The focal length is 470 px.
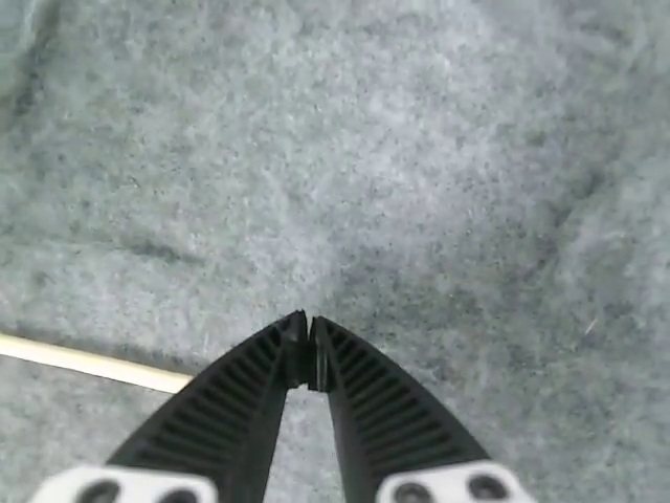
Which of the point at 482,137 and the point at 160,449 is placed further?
the point at 482,137

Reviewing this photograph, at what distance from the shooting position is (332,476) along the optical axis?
14.1 centimetres

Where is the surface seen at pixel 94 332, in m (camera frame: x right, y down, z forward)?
(-0.075, 0.024, 0.143)

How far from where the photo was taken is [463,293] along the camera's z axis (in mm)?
141

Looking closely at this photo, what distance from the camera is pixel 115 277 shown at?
5.60 inches

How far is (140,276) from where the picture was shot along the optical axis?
0.142 meters

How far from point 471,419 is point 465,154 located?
0.078 m

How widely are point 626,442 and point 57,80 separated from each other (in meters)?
0.201

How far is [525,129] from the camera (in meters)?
0.140

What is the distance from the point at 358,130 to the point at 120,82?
0.073m

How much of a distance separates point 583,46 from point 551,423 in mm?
111

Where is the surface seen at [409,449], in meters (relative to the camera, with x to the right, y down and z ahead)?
(0.011, 0.034, 0.081)

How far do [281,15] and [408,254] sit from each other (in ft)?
0.266

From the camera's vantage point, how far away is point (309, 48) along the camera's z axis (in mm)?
142

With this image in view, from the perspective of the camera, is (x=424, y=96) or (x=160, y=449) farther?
(x=424, y=96)

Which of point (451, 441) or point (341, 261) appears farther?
point (341, 261)

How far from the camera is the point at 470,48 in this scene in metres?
0.141

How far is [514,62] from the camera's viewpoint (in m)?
0.140

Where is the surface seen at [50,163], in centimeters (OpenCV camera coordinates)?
(-8.9, -2.7, 14.3)

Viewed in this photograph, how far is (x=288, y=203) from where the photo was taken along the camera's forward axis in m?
0.142
